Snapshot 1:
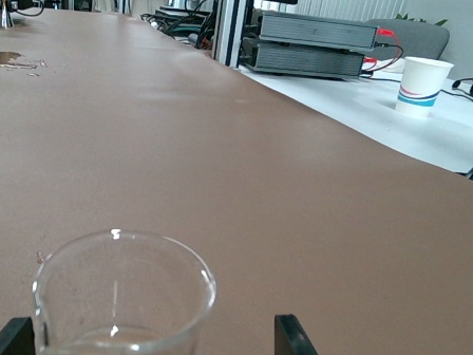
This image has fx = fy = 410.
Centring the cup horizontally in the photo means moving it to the right.
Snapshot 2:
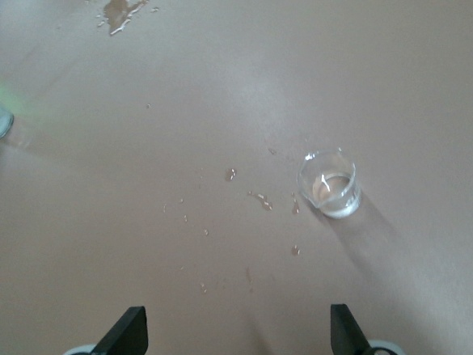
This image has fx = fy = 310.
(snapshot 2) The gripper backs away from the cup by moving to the left.
